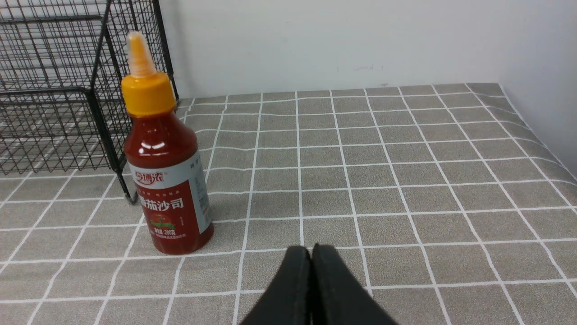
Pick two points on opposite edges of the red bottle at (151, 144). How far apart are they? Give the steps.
Real size ≈ 4.8 cm
Edges: (125, 153), (193, 132)
Size in pixels = √((193 - 125)² + (153 - 132)²) = 71 px
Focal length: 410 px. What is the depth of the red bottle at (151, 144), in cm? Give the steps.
Depth = focal length × real size / size in pixels = 410 × 4.8 / 71 = 27.7 cm
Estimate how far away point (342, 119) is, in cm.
52.6
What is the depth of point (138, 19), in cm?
48.3
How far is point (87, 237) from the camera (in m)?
0.36
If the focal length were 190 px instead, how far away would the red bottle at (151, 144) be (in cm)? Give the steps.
Depth = focal length × real size / size in pixels = 190 × 4.8 / 71 = 12.8 cm
